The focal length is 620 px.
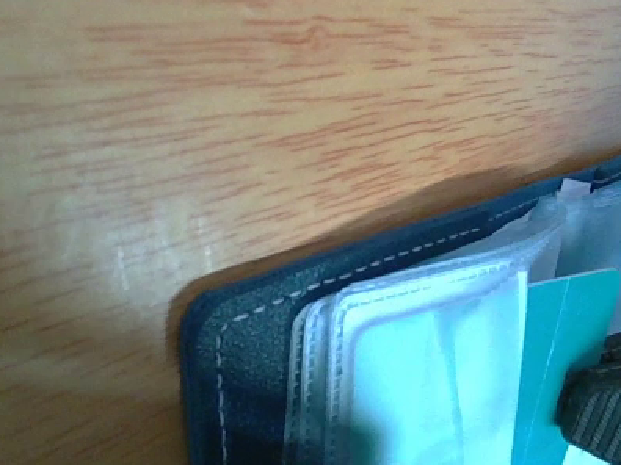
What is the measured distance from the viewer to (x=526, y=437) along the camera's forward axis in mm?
116

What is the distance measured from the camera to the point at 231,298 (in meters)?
0.07

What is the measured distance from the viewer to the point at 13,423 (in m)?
0.06

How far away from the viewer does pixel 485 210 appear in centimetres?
10.7

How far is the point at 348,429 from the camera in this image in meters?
0.09

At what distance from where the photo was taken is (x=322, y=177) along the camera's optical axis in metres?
0.08

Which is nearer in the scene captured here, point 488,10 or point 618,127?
point 488,10

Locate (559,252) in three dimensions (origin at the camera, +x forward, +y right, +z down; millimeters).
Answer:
(122, 51, 4)

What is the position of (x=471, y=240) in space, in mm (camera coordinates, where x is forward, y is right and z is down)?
(105, 28, 1)

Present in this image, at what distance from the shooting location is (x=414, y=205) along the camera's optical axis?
96mm

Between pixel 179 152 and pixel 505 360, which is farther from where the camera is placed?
pixel 505 360

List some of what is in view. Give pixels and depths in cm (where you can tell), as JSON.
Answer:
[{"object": "clear pockets", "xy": [435, 351]}, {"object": "teal credit card", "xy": [568, 335], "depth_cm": 10.9}, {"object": "card holder", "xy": [231, 368], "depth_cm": 7.5}]

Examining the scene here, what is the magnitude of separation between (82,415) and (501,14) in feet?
0.27

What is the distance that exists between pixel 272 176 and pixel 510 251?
0.05m

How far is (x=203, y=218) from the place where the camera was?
6.9 cm

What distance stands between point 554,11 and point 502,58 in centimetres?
1.6

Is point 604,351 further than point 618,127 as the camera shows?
No

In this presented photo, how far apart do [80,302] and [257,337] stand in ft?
0.07
